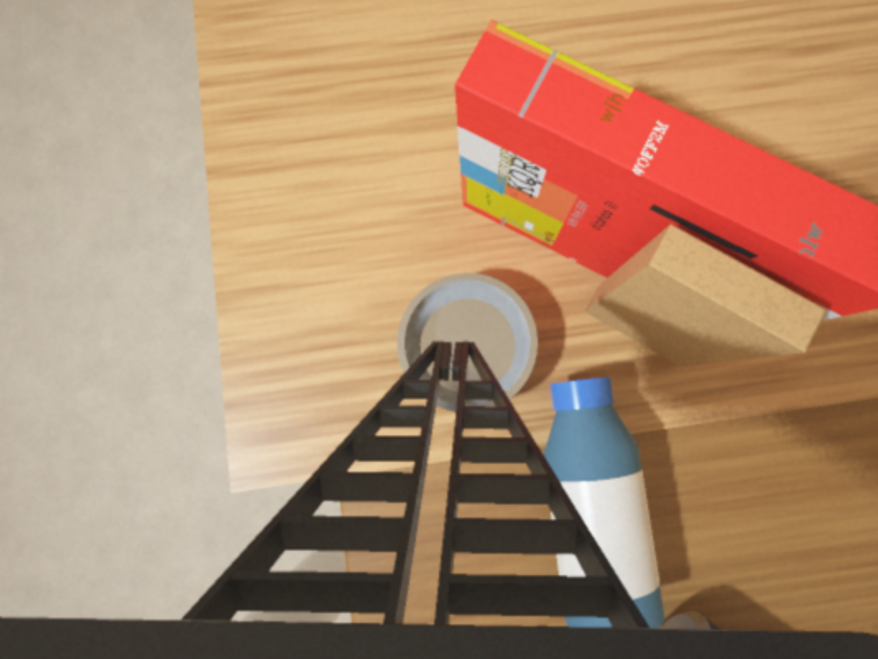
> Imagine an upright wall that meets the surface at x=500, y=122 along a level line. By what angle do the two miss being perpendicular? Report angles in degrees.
90 degrees
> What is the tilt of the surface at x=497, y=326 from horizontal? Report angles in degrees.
0 degrees
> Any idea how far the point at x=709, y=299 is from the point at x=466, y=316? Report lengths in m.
0.140 m
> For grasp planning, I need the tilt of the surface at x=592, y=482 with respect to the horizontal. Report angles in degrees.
13 degrees
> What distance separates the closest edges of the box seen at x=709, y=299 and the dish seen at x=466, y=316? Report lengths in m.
0.032 m
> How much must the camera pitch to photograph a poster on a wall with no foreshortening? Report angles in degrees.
83 degrees
